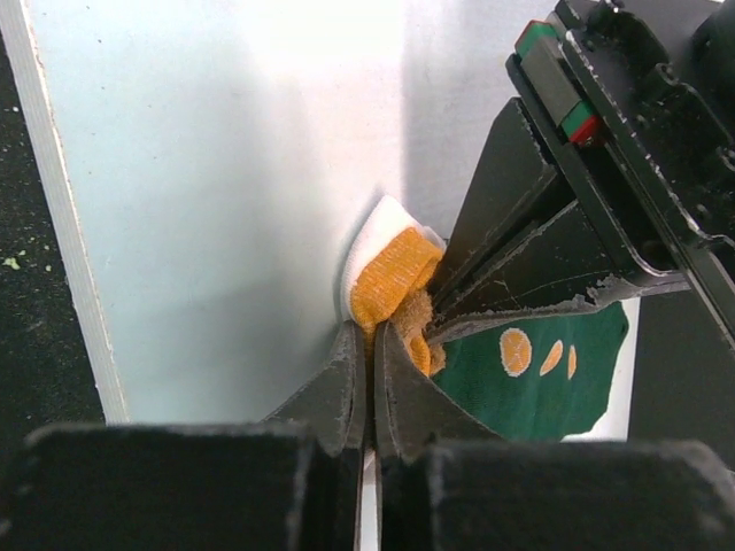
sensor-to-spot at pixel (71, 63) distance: 9.4 cm
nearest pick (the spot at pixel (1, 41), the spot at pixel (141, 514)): the spot at pixel (141, 514)
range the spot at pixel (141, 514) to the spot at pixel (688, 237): 8.5 cm
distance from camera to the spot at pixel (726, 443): 35.0 cm
